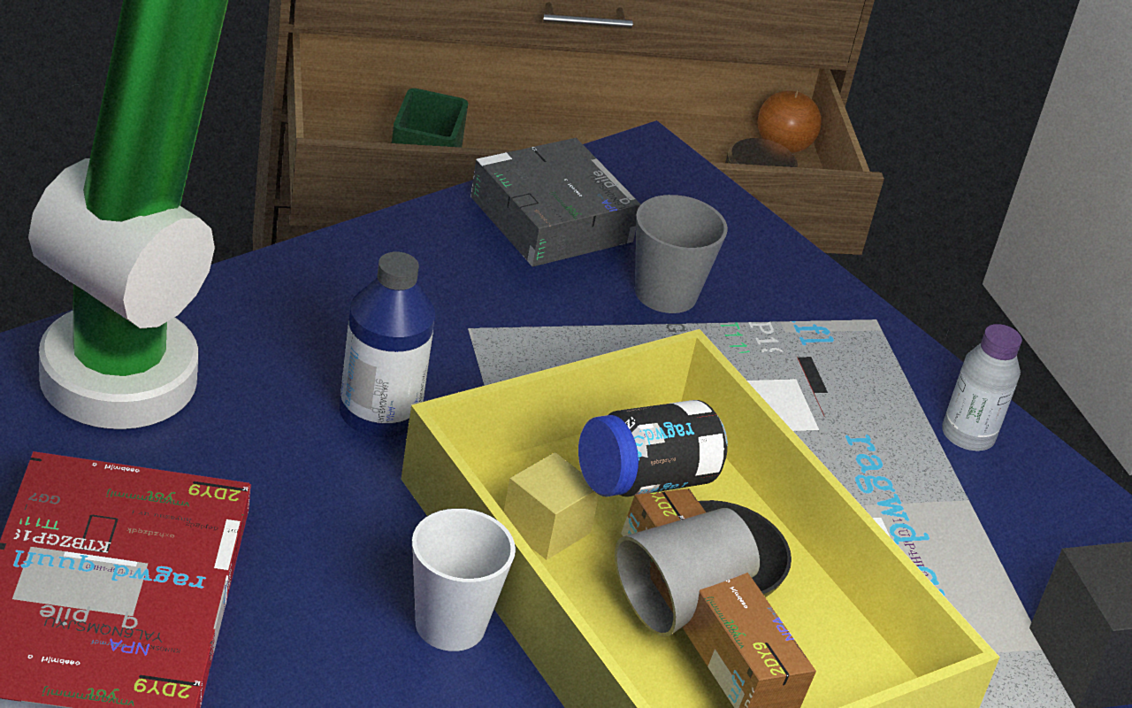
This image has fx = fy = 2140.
camera-nearest of the block at column 551, row 505 and the box at column 554, row 201: block
camera-nearest of the point at column 801, row 246 and the bottle at column 386, row 350: bottle at column 386, row 350
camera-nearest of the point at column 812, row 617 and the point at column 425, row 250: point at column 812, row 617
camera-nearest of the point at column 166, row 639 and the point at column 285, row 369: point at column 166, row 639
camera-nearest of the point at column 669, row 275 and the point at column 138, row 311: point at column 138, row 311
